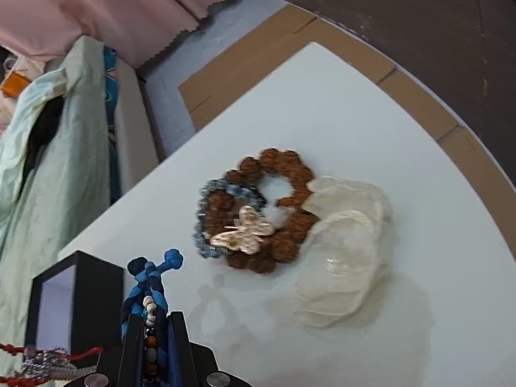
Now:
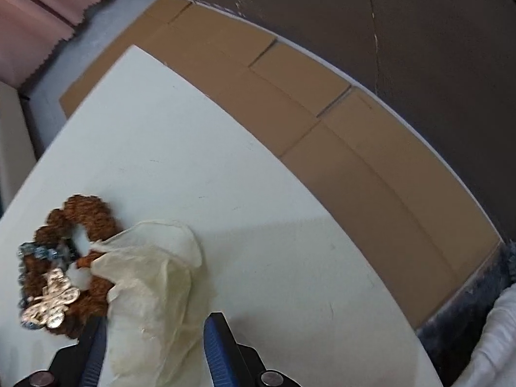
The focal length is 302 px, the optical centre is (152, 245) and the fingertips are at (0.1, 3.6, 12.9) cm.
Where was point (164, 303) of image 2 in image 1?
[376, 235]
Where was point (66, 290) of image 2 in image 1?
[259, 224]
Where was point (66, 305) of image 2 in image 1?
[260, 237]
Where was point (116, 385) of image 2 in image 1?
[300, 313]
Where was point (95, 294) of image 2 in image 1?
[294, 229]
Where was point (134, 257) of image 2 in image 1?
[357, 191]
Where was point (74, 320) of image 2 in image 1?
[267, 251]
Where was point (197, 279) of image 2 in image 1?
[386, 226]
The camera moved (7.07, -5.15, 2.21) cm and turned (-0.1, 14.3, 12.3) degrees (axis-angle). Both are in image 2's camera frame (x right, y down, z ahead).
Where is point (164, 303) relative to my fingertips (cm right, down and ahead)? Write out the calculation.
In image 1: (376, 235)
Lens distortion: too large to triangulate
Estimated depth ≈ 12.8 cm
Right of the camera = (x − centre x) × depth ÷ focal length = (164 − 152) × 12.8 ÷ 302 = 0.5 cm
Down from the camera = (y − centre y) × depth ÷ focal length = (303 − 245) × 12.8 ÷ 302 = 2.5 cm
Offset = (right, down, depth) − fingertips = (0.5, 2.5, 12.8) − (0.1, 3.6, 12.9) = (0.4, -1.1, -0.1) cm
Between the fingers? maybe
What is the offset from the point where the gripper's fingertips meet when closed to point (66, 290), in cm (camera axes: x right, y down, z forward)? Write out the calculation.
In image 1: (259, 224)
Lens distortion: too large to triangulate
Estimated depth ≈ 17.9 cm
Right of the camera ≈ -5.3 cm
Down from the camera ≈ 2.8 cm
Offset = (right, down, depth) − fingertips = (-5.3, 2.8, 17.9) − (0.1, 3.6, 12.9) = (-5.4, -0.8, 5.0) cm
Between the fingers? no
